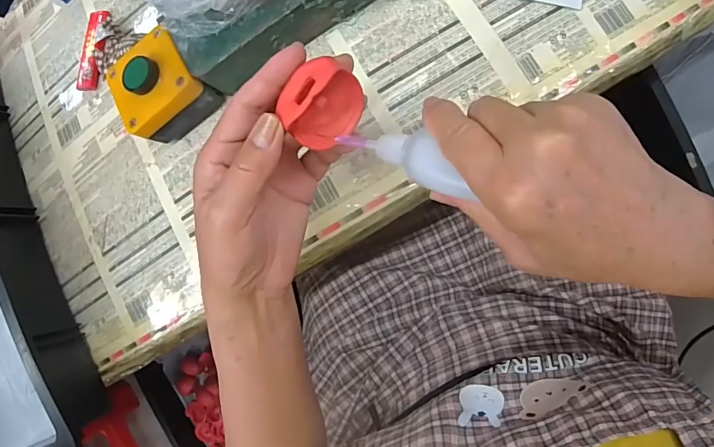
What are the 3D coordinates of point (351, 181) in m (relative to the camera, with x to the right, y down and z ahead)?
(-0.004, -0.032, 0.371)

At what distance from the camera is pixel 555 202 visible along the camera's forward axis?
6.97 inches

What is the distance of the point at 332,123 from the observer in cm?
27.3

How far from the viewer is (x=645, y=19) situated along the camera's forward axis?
0.32m

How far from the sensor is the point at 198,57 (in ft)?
1.09

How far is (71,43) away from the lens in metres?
0.43

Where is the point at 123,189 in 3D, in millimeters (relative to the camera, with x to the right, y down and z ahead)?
(-213, -30, 413)

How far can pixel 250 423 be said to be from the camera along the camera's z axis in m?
0.33

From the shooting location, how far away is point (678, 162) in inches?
17.78

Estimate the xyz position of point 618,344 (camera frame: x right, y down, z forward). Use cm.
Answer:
(25.8, 12.1, 42.9)

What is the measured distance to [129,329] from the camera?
414mm

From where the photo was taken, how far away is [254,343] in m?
0.30
